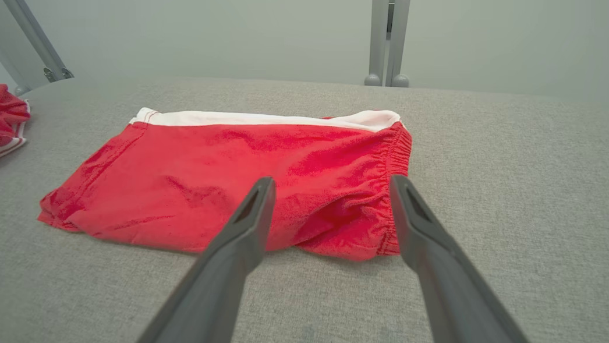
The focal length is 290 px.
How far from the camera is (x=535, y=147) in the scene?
0.279m

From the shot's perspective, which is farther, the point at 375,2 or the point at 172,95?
the point at 375,2

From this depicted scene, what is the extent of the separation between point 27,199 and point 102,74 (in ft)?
2.599

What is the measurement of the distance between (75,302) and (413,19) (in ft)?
2.282

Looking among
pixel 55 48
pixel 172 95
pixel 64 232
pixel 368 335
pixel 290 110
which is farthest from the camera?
pixel 55 48

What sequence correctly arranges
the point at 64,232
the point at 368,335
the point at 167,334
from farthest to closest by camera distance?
the point at 64,232 > the point at 368,335 > the point at 167,334

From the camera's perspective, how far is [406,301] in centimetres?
18.6

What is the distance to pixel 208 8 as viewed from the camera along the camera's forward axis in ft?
2.244

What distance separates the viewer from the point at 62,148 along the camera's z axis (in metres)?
0.345

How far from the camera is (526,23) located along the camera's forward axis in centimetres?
53.4

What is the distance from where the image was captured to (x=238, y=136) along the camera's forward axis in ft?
0.939

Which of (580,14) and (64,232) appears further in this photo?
(580,14)

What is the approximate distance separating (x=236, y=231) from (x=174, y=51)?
853 mm

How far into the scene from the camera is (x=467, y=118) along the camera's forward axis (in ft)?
1.065

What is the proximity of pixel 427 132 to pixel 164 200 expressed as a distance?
0.263 meters

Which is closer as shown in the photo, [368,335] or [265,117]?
[368,335]

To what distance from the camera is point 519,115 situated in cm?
32.8

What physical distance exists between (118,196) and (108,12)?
0.751m

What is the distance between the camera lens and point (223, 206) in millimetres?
214

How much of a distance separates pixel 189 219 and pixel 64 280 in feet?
0.360

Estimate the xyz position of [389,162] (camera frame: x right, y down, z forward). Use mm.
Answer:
(63, -6, 207)

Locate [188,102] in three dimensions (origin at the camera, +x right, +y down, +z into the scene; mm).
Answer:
(-159, -94, 400)

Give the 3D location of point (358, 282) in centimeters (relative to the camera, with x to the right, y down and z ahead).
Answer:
(3.7, 7.6, 19.8)
